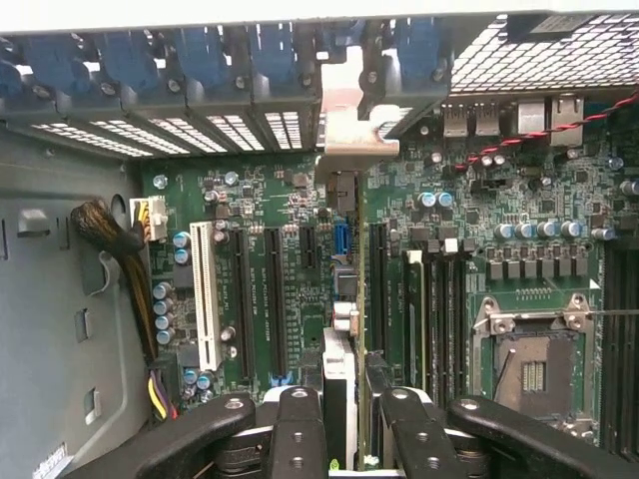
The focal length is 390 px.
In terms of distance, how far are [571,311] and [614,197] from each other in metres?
0.074

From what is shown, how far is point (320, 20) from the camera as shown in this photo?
0.268ft

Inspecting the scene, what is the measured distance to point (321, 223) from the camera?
233 mm

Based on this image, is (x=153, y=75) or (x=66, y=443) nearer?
(x=153, y=75)

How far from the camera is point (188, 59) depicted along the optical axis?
0.109 metres

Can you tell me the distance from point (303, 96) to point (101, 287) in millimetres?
137

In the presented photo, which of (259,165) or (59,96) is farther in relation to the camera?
(259,165)

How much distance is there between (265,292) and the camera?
0.235 metres

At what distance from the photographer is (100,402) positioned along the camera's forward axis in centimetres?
18.8

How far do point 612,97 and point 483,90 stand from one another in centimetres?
7.7

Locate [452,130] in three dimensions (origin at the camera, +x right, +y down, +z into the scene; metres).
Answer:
(0.073, -0.063, 0.214)

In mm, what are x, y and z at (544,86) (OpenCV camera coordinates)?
(110, -77, 189)

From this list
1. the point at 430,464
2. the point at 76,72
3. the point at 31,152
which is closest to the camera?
the point at 430,464

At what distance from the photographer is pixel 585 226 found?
236mm

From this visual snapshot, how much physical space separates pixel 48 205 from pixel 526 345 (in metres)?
0.262

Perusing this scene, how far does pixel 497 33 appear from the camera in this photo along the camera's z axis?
0.126m

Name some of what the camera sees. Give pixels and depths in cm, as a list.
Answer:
- gpu [340, 384]: 12.5 cm
- motherboard [289, 249]: 23.4 cm

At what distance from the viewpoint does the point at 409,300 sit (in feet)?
0.763
